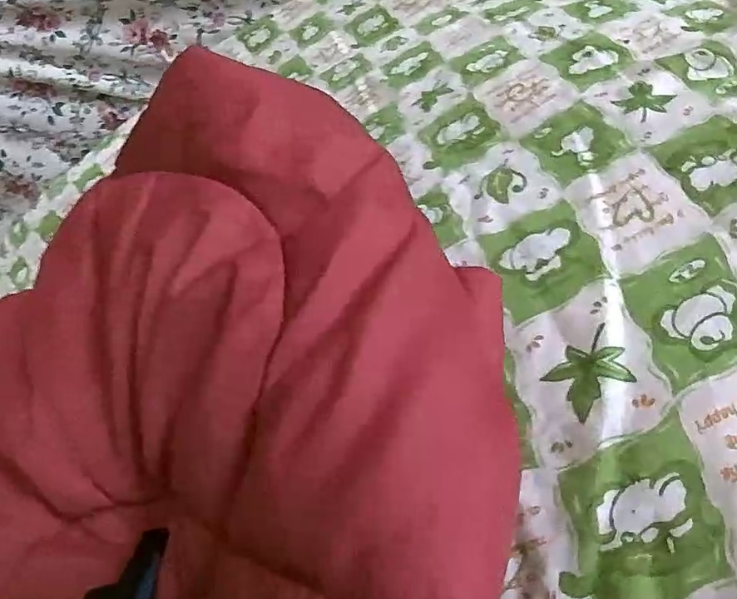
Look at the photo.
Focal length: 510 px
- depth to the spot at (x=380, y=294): 3.8 in
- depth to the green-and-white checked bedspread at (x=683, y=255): 5.4 in
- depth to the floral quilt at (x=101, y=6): 15.9 in
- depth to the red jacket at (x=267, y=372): 3.6 in
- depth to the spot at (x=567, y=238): 6.6 in
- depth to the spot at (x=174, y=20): 17.3 in
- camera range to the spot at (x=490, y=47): 10.6 in
